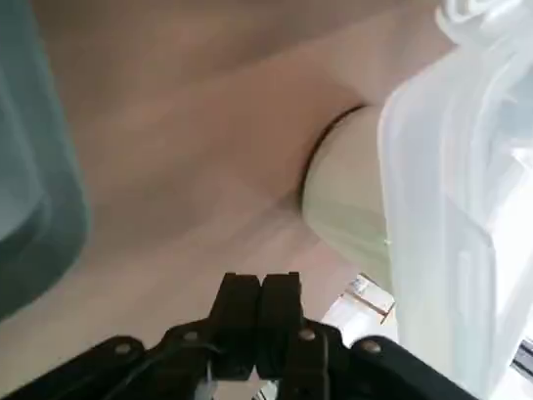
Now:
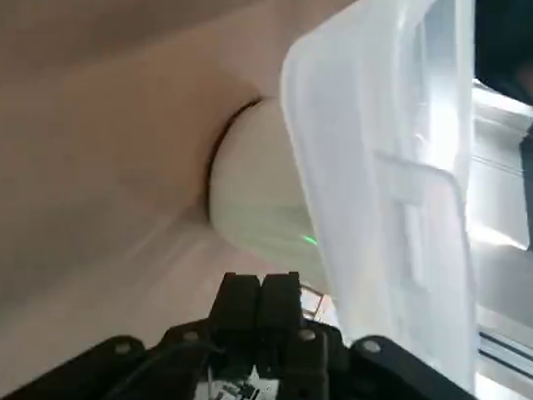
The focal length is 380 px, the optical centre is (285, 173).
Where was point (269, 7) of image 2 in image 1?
[384, 20]
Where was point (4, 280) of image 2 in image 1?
[143, 232]
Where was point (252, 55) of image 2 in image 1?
[361, 64]
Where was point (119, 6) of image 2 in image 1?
[253, 28]
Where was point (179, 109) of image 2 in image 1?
[288, 111]
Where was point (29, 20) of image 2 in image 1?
[188, 42]
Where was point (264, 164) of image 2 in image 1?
[357, 168]
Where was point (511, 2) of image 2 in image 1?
out of view
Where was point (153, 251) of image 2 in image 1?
[249, 229]
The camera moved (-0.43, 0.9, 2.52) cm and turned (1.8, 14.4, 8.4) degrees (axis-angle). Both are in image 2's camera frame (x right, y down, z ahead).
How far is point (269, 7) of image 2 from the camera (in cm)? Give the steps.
Match in image 1: (384, 20)
Lens distortion: small
Without the rotation = (384, 20) rotated by (-1.8, -14.4, -8.4) degrees = (265, 32)
Disparity in y = 32 - 7 = 25 px
Pixels from centre = 32 - 173 = -141 px
Depth = (focal length * move down - pixels from centre * move ahead) / disparity = (380 * 0.9 - (-141) * 2.52) / 25 = (342 - (-355.32)) / 25 = 697.32 / 25 = 27.9 cm
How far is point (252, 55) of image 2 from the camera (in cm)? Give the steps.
Match in image 1: (361, 64)
Lens distortion: small
Without the rotation = (361, 64) rotated by (-1.8, -14.4, -8.4) degrees = (249, 75)
Disparity in y = 75 - 55 = 20 px
Pixels from centre = 75 - 173 = -98 px
Depth = (focal length * move down - pixels from centre * move ahead) / disparity = (380 * 0.9 - (-98) * 2.52) / 20 = (342 - (-246.96)) / 20 = 588.96 / 20 = 29.4 cm
